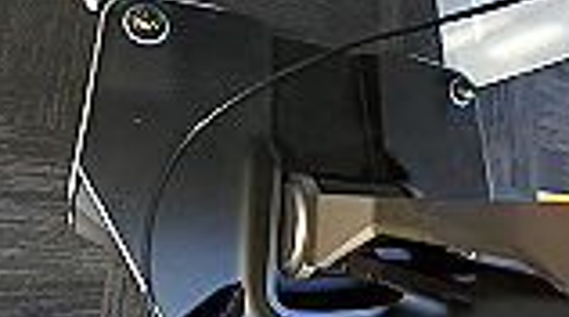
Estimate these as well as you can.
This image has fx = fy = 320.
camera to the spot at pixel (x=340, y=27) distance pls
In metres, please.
0.850
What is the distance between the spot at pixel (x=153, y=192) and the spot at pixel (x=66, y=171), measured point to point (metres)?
0.343
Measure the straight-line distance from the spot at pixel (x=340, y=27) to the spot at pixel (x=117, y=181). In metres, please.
0.698
